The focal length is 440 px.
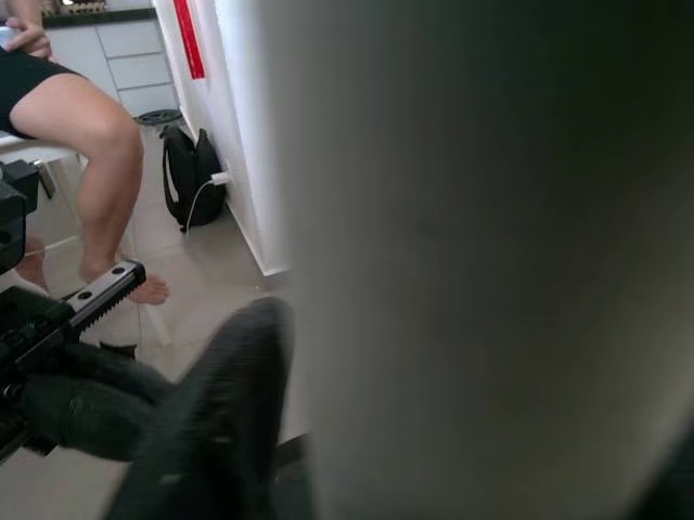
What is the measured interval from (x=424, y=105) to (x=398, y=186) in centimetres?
1.4

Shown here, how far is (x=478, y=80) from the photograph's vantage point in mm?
63

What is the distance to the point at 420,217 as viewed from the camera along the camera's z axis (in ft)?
0.247

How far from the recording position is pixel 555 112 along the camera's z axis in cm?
6.2

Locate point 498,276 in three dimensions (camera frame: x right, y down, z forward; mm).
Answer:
(26, 3, 76)

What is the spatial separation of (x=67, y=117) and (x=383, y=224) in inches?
42.18

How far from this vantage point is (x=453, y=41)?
63 millimetres

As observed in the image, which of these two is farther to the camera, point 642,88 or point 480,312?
point 480,312

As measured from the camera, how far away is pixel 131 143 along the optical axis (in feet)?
3.125

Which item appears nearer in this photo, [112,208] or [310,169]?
[310,169]

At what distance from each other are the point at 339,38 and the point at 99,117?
40.86 inches

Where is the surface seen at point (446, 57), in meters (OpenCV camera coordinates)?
(0.014, -0.029, 0.064)

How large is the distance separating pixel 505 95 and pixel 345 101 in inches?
1.01

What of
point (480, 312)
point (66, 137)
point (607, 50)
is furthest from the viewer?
point (66, 137)

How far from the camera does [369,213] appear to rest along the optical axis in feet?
0.262

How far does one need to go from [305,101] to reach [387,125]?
1.6cm

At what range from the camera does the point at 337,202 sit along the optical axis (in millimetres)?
82

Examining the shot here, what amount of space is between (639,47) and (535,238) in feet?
0.097

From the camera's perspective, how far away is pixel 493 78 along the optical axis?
62 millimetres

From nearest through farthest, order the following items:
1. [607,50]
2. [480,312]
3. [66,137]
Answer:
[607,50], [480,312], [66,137]

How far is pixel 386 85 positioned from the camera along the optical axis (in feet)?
0.226

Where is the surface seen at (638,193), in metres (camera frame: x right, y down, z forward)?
(0.045, -0.010, 0.067)
